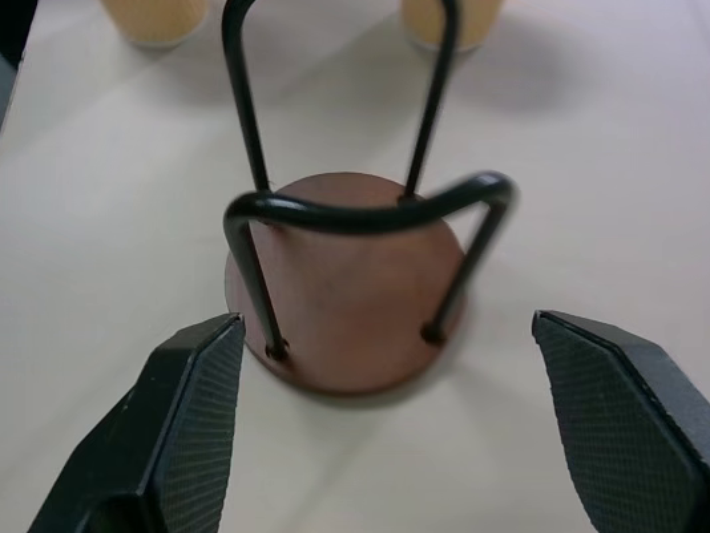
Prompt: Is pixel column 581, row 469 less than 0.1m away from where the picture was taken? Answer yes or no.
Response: yes

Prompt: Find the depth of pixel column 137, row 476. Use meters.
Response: About 0.057m from the camera.

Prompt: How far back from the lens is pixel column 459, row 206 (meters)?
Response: Estimated at 0.108m.

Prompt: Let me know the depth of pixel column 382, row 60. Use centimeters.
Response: Around 29.7cm.

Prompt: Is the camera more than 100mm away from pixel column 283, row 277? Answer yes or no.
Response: yes

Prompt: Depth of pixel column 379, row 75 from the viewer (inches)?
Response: 11.5in, roughly.

